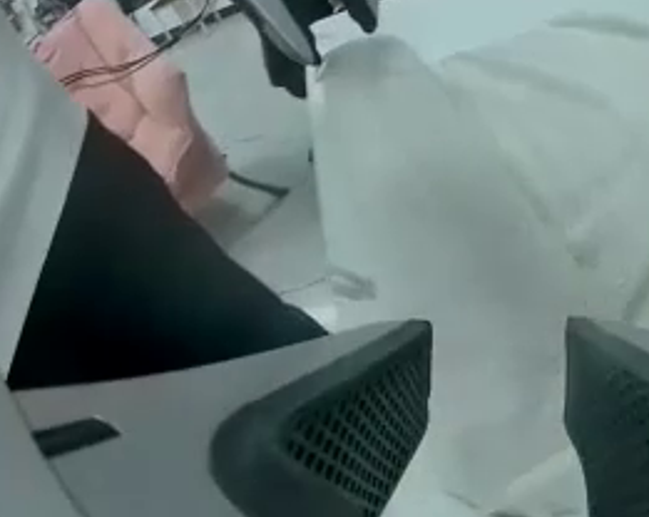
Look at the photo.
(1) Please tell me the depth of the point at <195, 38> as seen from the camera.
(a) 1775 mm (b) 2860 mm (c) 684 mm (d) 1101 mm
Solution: (b) 2860 mm
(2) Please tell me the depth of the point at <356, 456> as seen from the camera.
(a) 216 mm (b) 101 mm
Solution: (b) 101 mm
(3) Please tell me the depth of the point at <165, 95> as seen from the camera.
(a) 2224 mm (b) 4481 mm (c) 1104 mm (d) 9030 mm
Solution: (c) 1104 mm
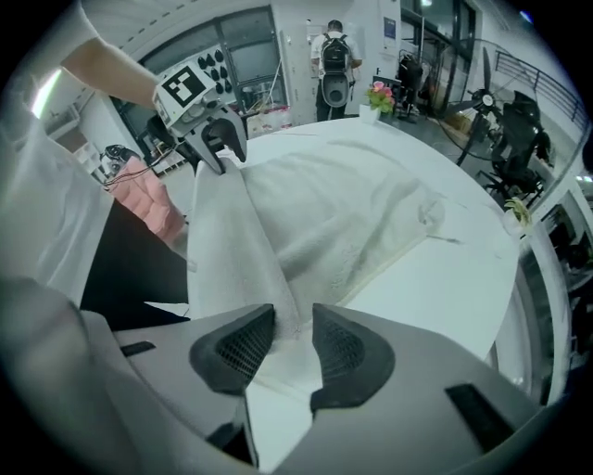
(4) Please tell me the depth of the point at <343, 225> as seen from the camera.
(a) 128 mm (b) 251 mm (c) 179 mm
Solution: (c) 179 mm
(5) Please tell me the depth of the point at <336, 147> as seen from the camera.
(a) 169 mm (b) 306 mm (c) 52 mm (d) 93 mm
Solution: (b) 306 mm
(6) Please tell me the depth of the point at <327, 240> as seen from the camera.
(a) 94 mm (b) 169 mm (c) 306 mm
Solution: (b) 169 mm
